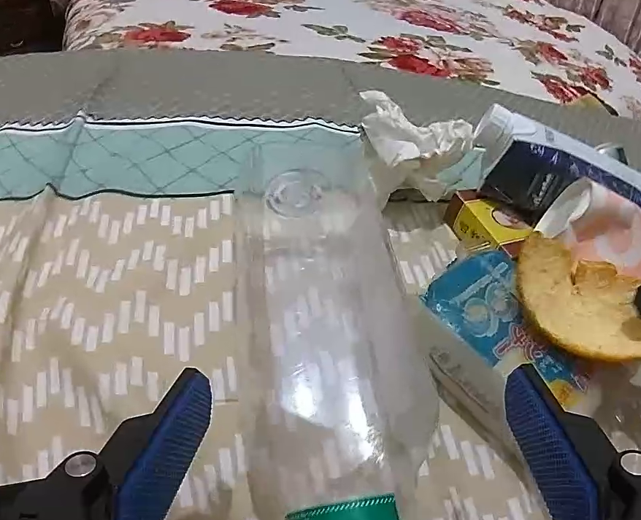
### How far does point x=142, y=341 lie from the point of view of this shot? No need to be exact.
About 184 millimetres.

### I want the one farther from the camera, point x=634, y=15 or point x=608, y=426.
Point x=634, y=15.

### Check whether point x=626, y=60 lies at a greater depth than point x=289, y=432. True or false?
True.

### How far away from the viewer does point x=164, y=379 sit? No need to be exact.
About 174 millimetres.

### How far away does point x=323, y=448 sit from the point where this was shot? No need to be exact.
About 121 millimetres.

### Tell me the distance between point x=142, y=341 and point x=323, y=448. No need to be exact.
About 102 millimetres.

